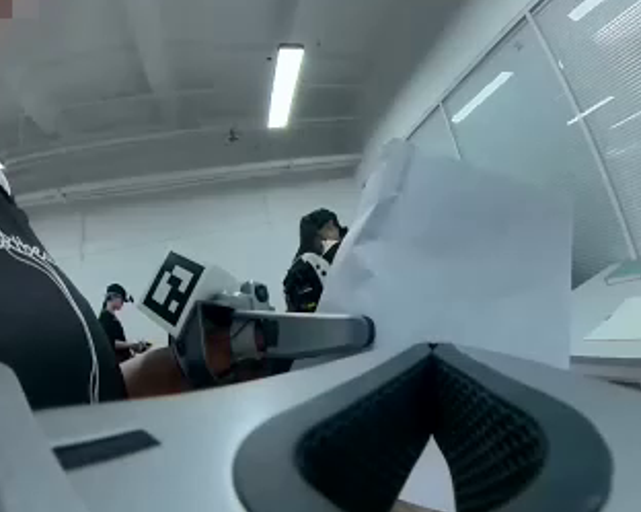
Query: Calculate the distance from point (596, 270) to the sheet at (455, 245). Round it. Answer in a sentence.
Result: The vector from point (596, 270) to the sheet at (455, 245) has a length of 182 cm.
Query: Give the depth of point (307, 330) relative to the camera. Round it. Answer in a sentence.
Result: Point (307, 330) has a depth from the camera of 24 cm.
Query: What's the camera's distance to point (596, 270)? Round it. Answer in a sentence.
Result: Point (596, 270) appears at a camera distance of 134 cm.
Query: Give the depth of the sheet at (455, 245) relative to the camera. Round it. Answer in a sentence.
Result: Along the camera's viewing axis, the sheet at (455, 245) is 25 cm out.
Query: Point (430, 356) is how far from the camera? Round it. Answer in a sentence.
Result: The range from the camera to point (430, 356) is 11 cm.
Query: What's the depth to point (305, 97)? Round it. Answer in a sentence.
Result: Point (305, 97) lies at roughly 405 cm from the camera.
